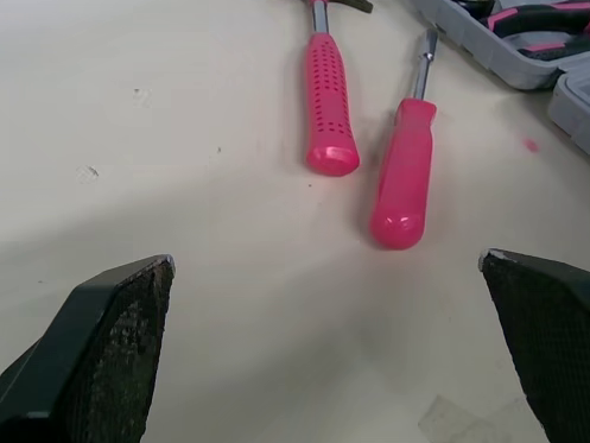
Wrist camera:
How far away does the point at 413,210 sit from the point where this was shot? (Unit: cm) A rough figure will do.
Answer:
Somewhere near 17 cm.
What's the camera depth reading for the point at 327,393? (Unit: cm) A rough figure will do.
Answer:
About 14 cm from the camera.
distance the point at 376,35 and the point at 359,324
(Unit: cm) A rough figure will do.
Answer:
They're about 19 cm apart.
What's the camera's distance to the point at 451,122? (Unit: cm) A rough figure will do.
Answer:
Approximately 23 cm.
